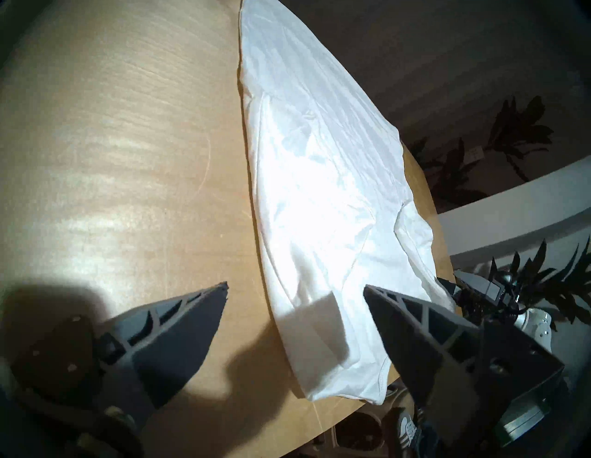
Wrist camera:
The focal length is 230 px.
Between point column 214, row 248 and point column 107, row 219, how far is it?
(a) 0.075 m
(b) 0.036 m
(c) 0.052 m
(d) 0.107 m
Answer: (c) 0.052 m
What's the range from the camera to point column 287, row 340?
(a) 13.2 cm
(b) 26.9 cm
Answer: (a) 13.2 cm
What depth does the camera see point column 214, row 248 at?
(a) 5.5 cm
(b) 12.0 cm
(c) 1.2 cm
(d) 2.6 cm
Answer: (b) 12.0 cm
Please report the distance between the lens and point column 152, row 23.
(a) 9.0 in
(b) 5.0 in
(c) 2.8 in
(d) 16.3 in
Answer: (b) 5.0 in
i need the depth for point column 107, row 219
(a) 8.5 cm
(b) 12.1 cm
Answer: (a) 8.5 cm
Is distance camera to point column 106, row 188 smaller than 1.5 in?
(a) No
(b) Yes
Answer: (a) No
